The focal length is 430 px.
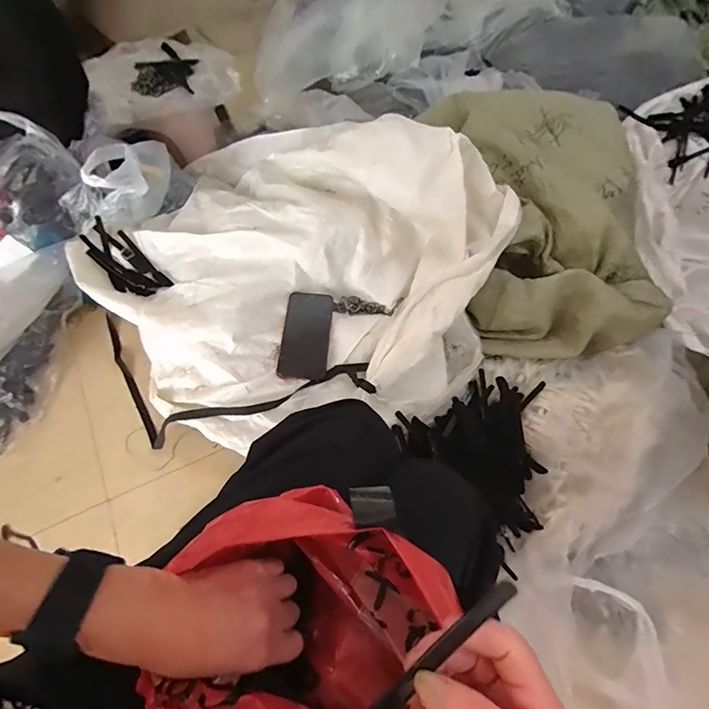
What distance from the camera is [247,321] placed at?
67.7cm

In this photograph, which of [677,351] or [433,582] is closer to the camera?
[433,582]

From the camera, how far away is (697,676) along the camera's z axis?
547mm

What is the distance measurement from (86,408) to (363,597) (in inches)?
28.49

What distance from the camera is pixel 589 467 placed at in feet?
2.082

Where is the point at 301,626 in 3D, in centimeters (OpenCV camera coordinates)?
(-4.3, 22.5, 35.3)

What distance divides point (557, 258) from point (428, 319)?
0.265 metres

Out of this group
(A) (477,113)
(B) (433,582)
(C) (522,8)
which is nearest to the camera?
(B) (433,582)

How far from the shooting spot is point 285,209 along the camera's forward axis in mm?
746

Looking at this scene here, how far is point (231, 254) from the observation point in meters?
0.749

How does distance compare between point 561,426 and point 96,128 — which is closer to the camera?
point 561,426

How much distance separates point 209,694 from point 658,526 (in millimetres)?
646

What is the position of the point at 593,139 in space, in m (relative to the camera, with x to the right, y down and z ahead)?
(0.438, -0.395, 0.783)

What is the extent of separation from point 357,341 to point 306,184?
0.368 meters

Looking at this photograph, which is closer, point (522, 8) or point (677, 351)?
point (677, 351)

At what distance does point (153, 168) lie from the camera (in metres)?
0.894

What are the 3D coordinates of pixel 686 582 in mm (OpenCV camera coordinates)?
(458, 314, 588)

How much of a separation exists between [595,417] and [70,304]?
1008 millimetres

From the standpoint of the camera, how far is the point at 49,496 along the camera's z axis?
0.892 metres

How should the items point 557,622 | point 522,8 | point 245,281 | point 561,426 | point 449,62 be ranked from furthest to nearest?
point 522,8, point 449,62, point 245,281, point 561,426, point 557,622

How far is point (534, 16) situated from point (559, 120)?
55.2cm

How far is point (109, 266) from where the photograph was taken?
0.761m

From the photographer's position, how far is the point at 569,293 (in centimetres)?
66.5
